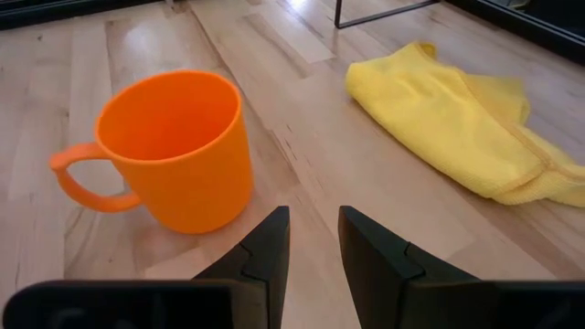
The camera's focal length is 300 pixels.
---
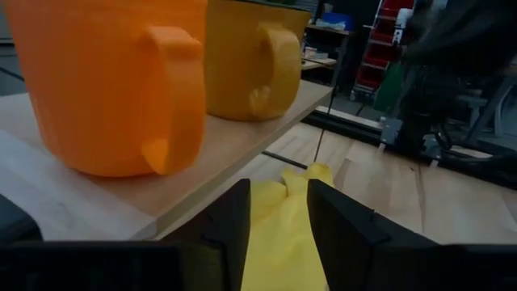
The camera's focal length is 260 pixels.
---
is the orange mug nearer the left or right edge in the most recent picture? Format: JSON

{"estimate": "left"}

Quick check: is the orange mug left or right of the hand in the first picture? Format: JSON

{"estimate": "left"}

